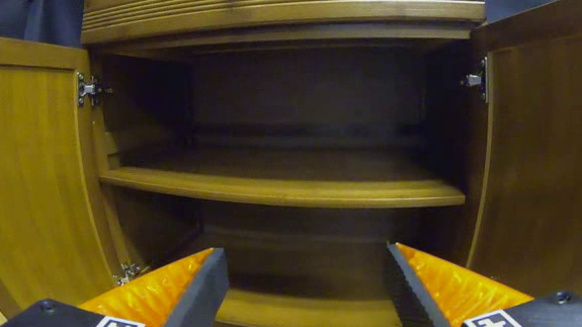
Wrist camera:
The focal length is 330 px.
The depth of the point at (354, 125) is sixty-nine centimetres.
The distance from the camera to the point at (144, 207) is fifty-six centimetres.
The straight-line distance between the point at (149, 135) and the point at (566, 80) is sixty-one centimetres.
